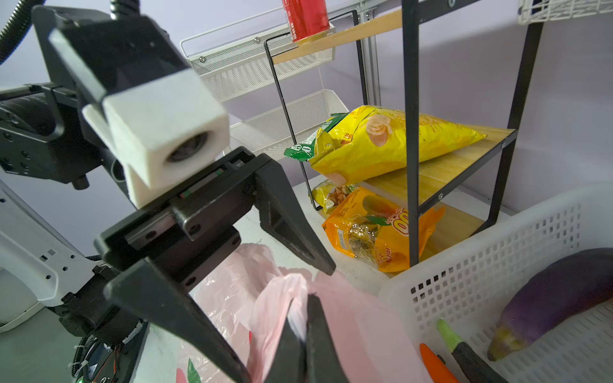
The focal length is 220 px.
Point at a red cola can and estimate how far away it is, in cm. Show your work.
Position in the image: (307, 15)
Endpoints: (288, 22), (327, 14)
Size in pixels = √((327 - 288)² + (22 - 14)²) = 40 px
Real size ≈ 6.1 cm
Depth = focal length · real size / size in pixels = 220 · 6.1 / 40 = 33.5 cm
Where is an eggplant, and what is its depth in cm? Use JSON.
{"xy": [543, 296], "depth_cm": 24.9}
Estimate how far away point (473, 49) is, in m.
0.384
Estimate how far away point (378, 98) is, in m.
0.693
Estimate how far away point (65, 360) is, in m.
0.422
